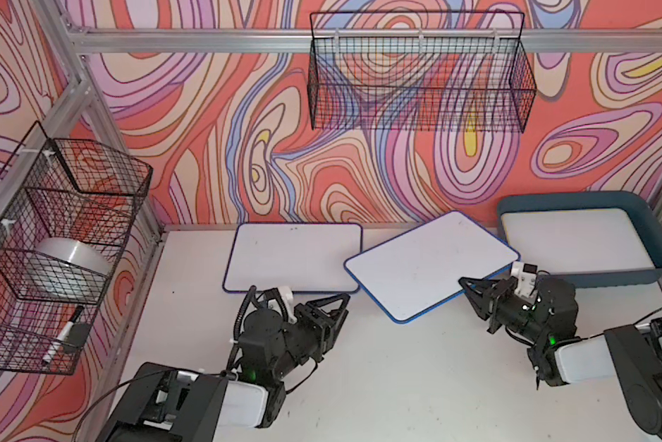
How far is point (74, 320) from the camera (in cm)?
75.1
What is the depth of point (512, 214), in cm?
120.1
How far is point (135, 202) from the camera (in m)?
0.814
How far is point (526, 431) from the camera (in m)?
0.905
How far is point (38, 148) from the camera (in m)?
0.805
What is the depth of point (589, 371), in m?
0.716
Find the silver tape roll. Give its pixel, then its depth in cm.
(76, 269), 70.8 cm
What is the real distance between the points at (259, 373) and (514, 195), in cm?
74.7
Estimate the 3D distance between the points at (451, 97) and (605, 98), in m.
0.308
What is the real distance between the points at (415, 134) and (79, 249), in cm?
66.7
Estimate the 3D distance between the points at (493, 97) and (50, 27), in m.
0.798
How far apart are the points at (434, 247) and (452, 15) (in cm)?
42.8
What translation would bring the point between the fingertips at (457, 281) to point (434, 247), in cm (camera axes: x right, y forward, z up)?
-3.3, 9.5, 6.9
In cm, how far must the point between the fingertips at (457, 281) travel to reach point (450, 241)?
12.8
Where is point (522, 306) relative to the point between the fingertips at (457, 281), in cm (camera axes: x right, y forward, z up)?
9.8, -8.6, -4.1
